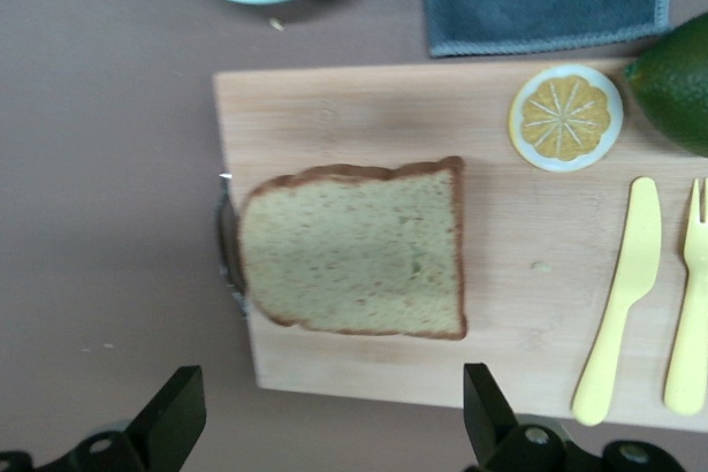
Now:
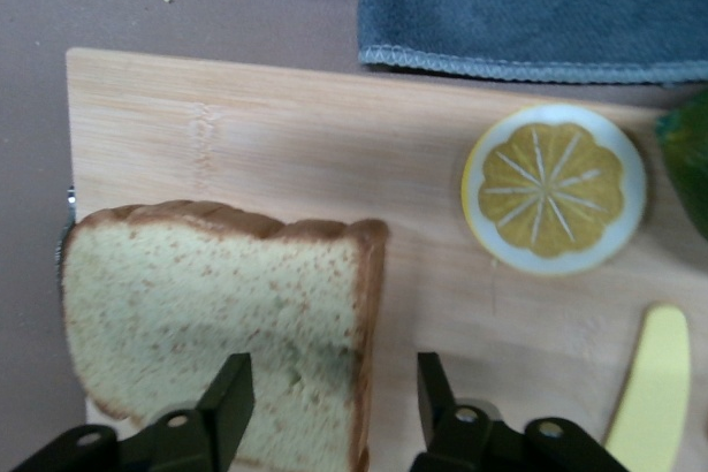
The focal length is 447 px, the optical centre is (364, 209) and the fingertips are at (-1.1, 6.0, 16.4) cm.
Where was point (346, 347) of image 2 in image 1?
[449, 240]
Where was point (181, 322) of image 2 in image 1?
[333, 247]
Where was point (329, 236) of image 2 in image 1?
[432, 170]
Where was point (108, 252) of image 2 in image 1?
[274, 210]
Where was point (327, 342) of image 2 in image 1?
[437, 239]
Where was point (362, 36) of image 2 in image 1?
[432, 38]
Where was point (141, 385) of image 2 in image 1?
[305, 297]
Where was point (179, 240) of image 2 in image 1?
[326, 192]
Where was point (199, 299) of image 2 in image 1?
[344, 229]
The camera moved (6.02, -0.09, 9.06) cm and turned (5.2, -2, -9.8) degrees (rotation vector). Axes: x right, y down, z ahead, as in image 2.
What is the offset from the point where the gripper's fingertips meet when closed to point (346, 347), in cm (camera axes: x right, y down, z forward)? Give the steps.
In image 1: (449, 240)
Lens distortion: small
With the camera's turn undone = (449, 240) rotated by (-5.2, 2, 9.8) degrees = (456, 297)
Shift in x = 456 - 346 = 110 px
Pixels from centre = 456 - 364 = 92 px
Depth = (focal length * move right - pixels from centre * move ahead) / shift = (447 * 6.02 - 92 * 9.06) / 110 = (2690.94 - 833.52) / 110 = 1857.42 / 110 = 16.9 cm
Right of the camera = (x - centre x) * depth / focal length = (346 - 364) * 16.9 / 447 = -0.7 cm
Down from the camera = (y - centre y) * depth / focal length = (347 - 209) * 16.9 / 447 = 5.2 cm
From the fingertips = (right, down, depth) - fingertips = (-0.7, 5.2, 16.9) - (-1.1, 6.0, 16.4) = (0.4, -0.8, 0.5) cm
Between the fingers? maybe
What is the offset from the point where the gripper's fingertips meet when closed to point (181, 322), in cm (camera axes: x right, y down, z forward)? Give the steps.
In image 1: (333, 247)
Lens distortion: small
With the camera's turn undone = (333, 247) rotated by (-5.2, 2, 9.8) degrees = (339, 283)
Shift in x = 339 - 181 = 158 px
Pixels from centre = 339 - 364 = -25 px
Depth = (focal length * move right - pixels from centre * move ahead) / shift = (447 * 6.02 - (-25) * 9.06) / 158 = (2690.94 - (-226.5)) / 158 = 2917.44 / 158 = 18.5 cm
Right of the camera = (x - centre x) * depth / focal length = (181 - 364) * 18.5 / 447 = -7.6 cm
Down from the camera = (y - centre y) * depth / focal length = (322 - 209) * 18.5 / 447 = 4.7 cm
From the fingertips = (right, down, depth) - fingertips = (-7.6, 4.7, 18.5) - (-1.1, 6.0, 16.4) = (-6.5, -1.3, 2.1) cm
Between the fingers? no
